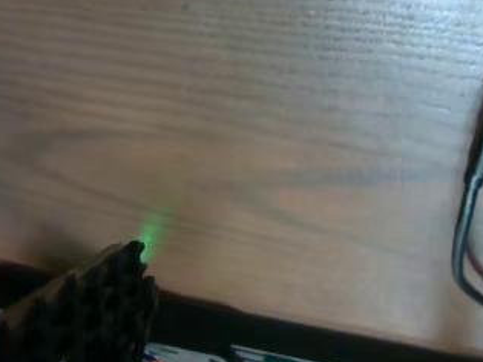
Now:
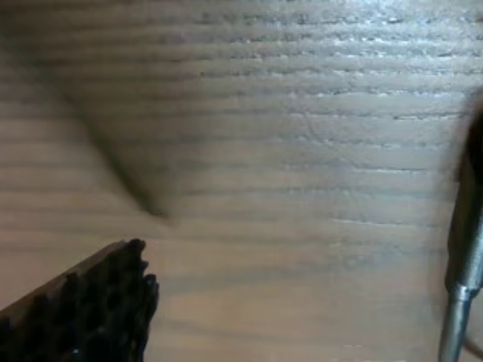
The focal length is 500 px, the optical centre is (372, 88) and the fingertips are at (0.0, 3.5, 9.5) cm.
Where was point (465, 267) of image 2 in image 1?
[476, 164]
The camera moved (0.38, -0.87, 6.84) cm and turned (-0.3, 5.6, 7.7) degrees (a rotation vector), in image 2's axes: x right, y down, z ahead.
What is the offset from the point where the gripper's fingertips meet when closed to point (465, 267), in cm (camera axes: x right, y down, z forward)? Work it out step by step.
In image 1: (476, 164)
Lens distortion: small
Corrected for the turn = (476, 164) rotated by (0.3, -5.6, -7.7) degrees = (435, 149)
Shift in y = 149 − 267 = -118 px
Pixels from centre = 149 − 88 = 61 px
Depth = (focal length × move down − pixels from centre × move ahead) ÷ shift = (500 × (-0.87) − 61 × 6.84) ÷ (-118) = (-435 − 417.24) ÷ (-118) = -852.24 ÷ (-118) = 7.2 cm
Right of the camera = (x − centre x) × depth ÷ focal length = (465 − 372) × 7.2 ÷ 500 = 1.3 cm
Down from the camera = (y − centre y) × depth ÷ focal length = (267 − 88) × 7.2 ÷ 500 = 2.6 cm
From the fingertips = (right, down, depth) − fingertips = (1.3, 2.6, 7.2) − (0.0, 3.5, 9.5) = (1.3, -0.9, -2.3) cm
Between the fingers? maybe
